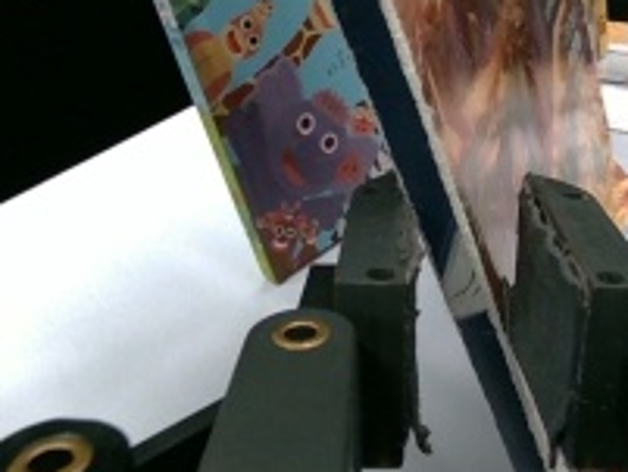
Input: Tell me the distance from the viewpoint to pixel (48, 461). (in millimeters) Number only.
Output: 63
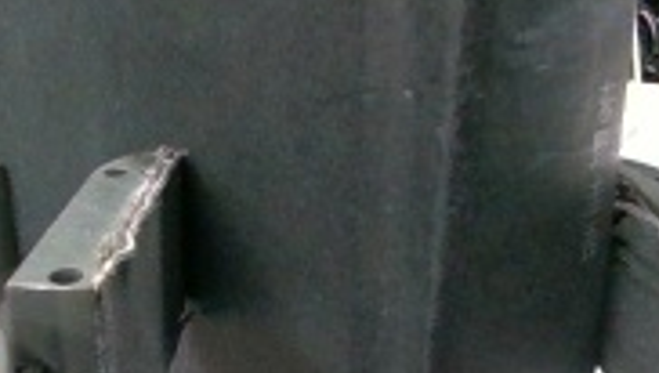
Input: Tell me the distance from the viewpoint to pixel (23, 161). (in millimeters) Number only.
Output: 153
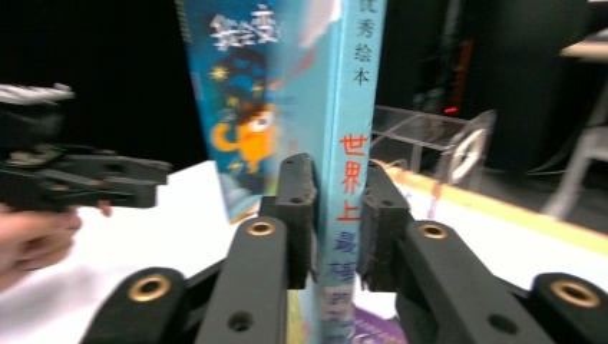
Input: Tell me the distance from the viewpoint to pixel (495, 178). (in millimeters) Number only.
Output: 1760
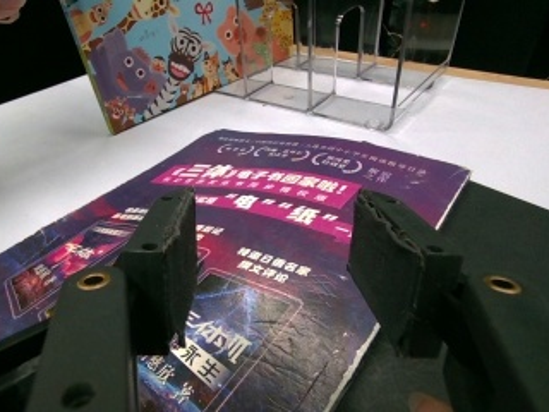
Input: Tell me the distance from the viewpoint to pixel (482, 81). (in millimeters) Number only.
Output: 397
